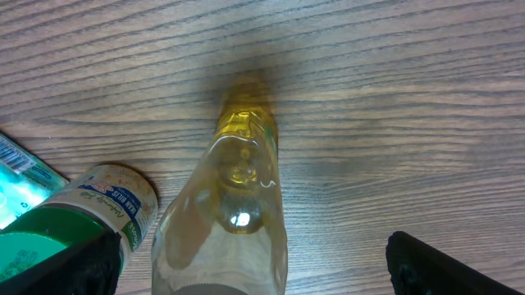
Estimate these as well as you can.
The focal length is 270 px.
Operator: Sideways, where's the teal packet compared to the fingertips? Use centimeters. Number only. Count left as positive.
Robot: 17
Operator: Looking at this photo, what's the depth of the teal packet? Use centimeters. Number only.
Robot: 19
